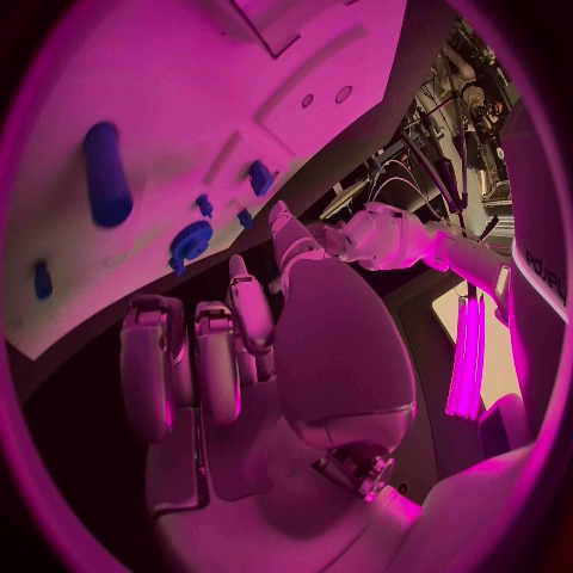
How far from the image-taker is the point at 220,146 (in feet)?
0.354

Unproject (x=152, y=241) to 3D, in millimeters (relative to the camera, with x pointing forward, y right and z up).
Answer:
(140, -142, 39)

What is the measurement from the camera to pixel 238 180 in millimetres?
158

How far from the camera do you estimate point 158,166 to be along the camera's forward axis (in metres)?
0.080

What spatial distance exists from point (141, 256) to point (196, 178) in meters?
0.098

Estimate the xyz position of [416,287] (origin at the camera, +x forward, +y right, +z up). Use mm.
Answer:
(2246, 2350, -11)

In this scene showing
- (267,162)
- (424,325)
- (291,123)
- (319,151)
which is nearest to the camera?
(291,123)

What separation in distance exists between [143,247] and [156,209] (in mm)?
49

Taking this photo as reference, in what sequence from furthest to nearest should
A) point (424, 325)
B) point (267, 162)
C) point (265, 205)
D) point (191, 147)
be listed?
1. point (424, 325)
2. point (265, 205)
3. point (267, 162)
4. point (191, 147)

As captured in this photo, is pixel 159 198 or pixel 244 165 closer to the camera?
pixel 159 198

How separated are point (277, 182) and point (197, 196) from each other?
14.0 cm

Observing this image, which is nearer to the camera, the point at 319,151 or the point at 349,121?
the point at 349,121

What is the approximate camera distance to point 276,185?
253 millimetres

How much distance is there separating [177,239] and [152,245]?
3.4cm

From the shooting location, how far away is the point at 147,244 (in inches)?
5.31

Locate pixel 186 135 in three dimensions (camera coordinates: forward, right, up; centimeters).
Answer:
(7.8, -6.3, 8.0)

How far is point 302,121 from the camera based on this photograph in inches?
5.09

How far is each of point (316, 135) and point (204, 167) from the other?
147mm

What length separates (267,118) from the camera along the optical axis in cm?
10.5

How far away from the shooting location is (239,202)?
0.728 ft

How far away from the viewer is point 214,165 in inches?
4.79

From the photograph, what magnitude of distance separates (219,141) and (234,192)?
0.284 feet

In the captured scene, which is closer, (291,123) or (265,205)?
(291,123)
